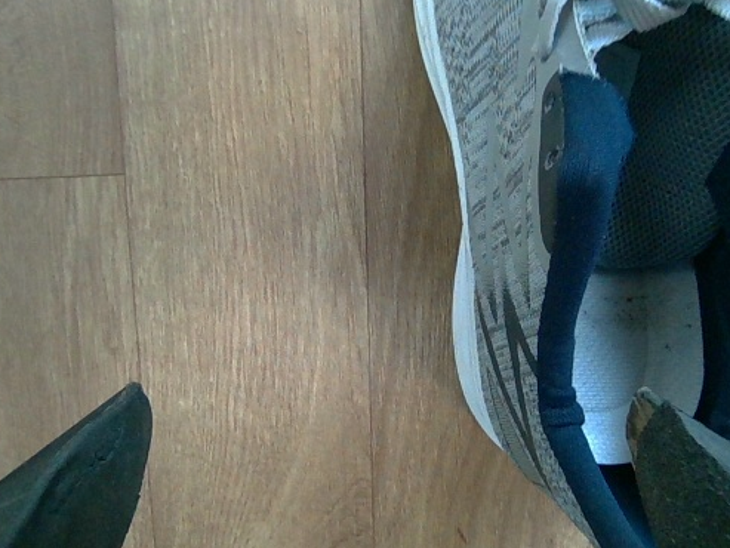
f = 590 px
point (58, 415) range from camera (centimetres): 27.5
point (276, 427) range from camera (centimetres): 26.1
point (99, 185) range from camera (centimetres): 25.5
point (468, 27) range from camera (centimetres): 17.3
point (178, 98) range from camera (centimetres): 24.5
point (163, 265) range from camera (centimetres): 25.7
